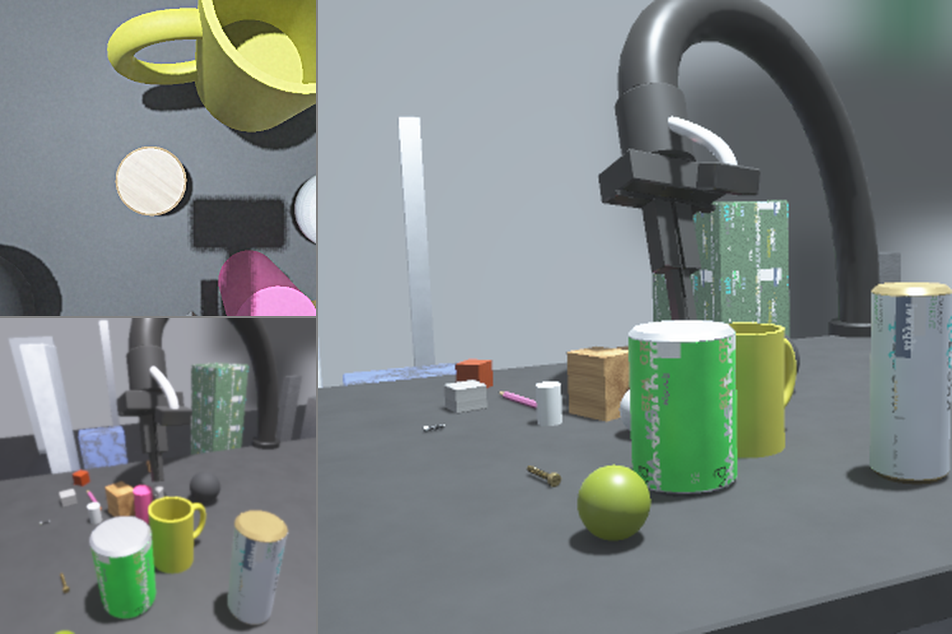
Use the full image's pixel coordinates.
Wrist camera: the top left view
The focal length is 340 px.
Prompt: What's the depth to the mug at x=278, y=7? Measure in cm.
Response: 17.7

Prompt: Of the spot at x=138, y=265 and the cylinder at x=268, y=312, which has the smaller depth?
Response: cylinder at x=268, y=312

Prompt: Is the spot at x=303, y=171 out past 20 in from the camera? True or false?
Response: False.

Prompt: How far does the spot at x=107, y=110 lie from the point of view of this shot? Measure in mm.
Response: 207

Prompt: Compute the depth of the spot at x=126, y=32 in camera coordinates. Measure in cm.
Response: 12.6

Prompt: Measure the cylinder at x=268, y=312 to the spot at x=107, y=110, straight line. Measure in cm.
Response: 13.8

